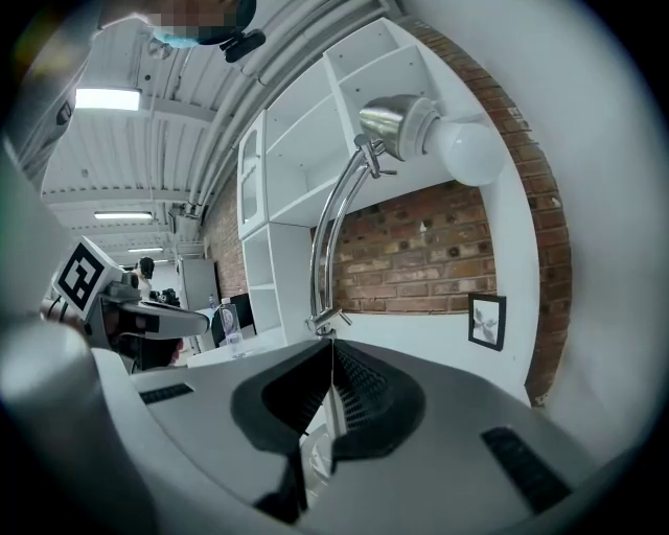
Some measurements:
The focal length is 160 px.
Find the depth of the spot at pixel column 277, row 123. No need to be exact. 64 cm
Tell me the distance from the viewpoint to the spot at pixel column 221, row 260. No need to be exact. 210 cm
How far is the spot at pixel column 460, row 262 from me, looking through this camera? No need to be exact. 45 cm
